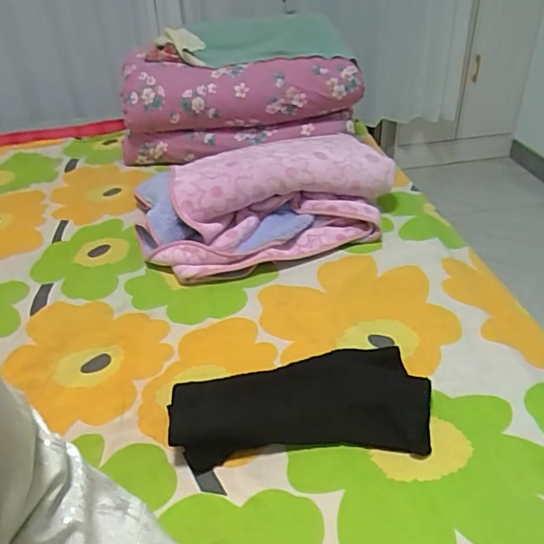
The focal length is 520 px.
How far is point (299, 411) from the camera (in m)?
0.712
